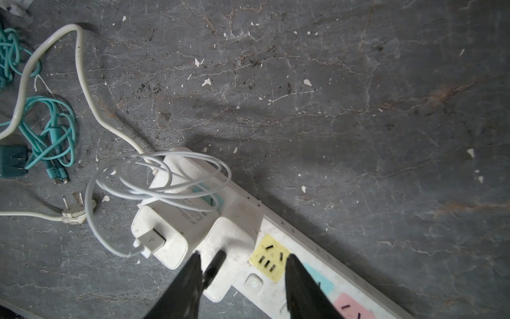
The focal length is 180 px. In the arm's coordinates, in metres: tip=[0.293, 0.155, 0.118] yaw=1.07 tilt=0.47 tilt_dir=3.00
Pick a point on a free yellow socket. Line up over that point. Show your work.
Free yellow socket: pixel (269, 258)
Spot straight below the gripper: (253, 240)
Offset right in the image ≈ 0.009 m
Offset up in the image ≈ -0.041 m
Image right, in the arm's axes = (cos(yaw), sin(yaw)) = (cos(1.07), sin(1.07)) = (0.480, 0.877)
Image up, in the arm's axes = (-sin(yaw), cos(yaw)) = (-0.877, 0.480)
Move = offset right × image right + offset up × image up = 0.009 × (0.480, 0.877) + (-0.041) × (-0.877, 0.480) = (0.040, -0.012) m
New position = tip + move = (0.293, 0.155) + (0.040, -0.012) = (0.333, 0.143) m
Distance to move = √(0.040² + (-0.012)²) = 0.042 m
Lined up before moving (within 0.02 m)? 0.042 ≥ 0.02, so no
